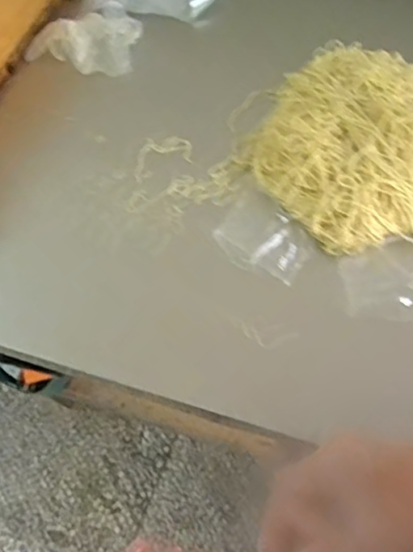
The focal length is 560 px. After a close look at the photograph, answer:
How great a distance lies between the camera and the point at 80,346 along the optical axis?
2.529 ft

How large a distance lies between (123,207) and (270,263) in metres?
0.23

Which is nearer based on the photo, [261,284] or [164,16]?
[261,284]

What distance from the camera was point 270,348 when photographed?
705 millimetres

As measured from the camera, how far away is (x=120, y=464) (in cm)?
145.1

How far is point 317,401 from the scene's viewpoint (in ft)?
2.26

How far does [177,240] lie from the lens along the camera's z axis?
789mm

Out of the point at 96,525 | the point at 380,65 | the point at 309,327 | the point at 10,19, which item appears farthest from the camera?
the point at 96,525

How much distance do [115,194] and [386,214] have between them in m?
0.39

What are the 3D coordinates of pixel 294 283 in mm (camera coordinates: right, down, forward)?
(119, 8, 729)

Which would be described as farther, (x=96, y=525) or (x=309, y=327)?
(x=96, y=525)

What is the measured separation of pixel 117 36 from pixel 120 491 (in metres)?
1.02

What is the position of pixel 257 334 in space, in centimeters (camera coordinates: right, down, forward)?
(6.8, 7.2, 71.4)

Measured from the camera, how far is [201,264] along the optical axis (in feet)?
2.53

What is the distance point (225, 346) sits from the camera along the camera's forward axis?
721 mm

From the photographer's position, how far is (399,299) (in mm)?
682

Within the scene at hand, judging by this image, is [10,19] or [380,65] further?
[10,19]

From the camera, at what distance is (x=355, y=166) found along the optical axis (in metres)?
0.70

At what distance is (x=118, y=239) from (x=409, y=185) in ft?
1.30

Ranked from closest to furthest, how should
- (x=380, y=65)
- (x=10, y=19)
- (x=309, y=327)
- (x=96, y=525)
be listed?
(x=309, y=327) < (x=380, y=65) < (x=10, y=19) < (x=96, y=525)

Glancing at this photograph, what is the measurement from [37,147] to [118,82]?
16.3 centimetres

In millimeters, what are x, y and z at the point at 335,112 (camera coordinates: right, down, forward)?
(182, -228, 749)

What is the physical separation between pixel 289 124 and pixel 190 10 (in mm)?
350
